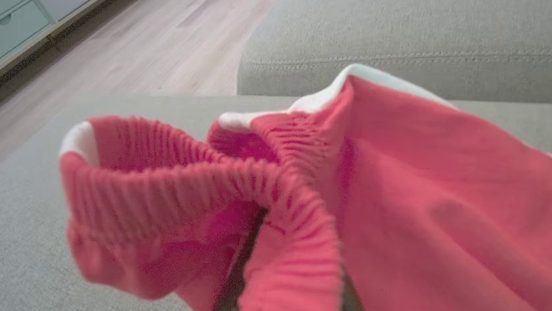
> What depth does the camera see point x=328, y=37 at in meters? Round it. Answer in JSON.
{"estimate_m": 0.4}
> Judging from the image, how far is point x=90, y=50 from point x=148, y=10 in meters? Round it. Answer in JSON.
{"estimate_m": 0.5}
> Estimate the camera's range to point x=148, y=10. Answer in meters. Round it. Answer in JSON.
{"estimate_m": 2.2}
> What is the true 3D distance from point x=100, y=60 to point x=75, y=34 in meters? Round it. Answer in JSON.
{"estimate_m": 0.8}
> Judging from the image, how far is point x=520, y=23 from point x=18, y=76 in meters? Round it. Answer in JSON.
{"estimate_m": 2.5}
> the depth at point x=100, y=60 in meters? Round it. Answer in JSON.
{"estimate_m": 1.8}
